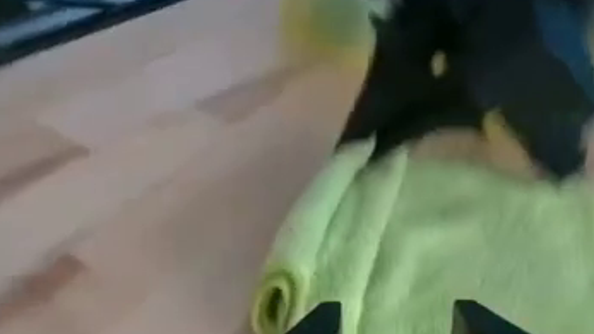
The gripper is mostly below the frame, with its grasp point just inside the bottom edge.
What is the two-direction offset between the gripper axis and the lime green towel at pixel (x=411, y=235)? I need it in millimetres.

Go 23 millimetres right and 45 millimetres down.

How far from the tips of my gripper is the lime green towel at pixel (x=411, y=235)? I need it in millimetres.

173 millimetres, roughly.

